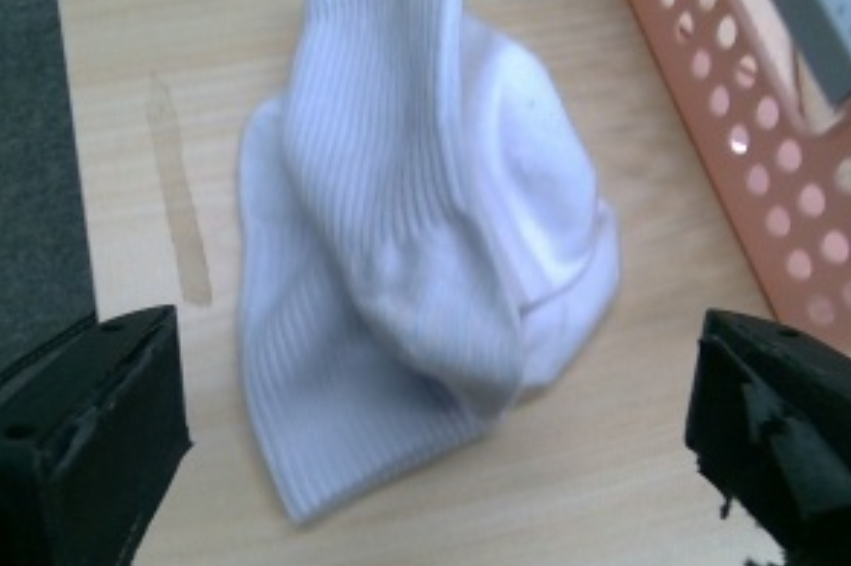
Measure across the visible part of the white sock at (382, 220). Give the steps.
Real size ≈ 13.2 cm
Endpoints: (300, 48), (483, 430)
Apparent size = √((483 - 300)² + (430 - 48)²) = 424 px
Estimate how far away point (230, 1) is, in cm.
23.9
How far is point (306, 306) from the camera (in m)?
0.196
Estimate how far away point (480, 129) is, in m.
0.176
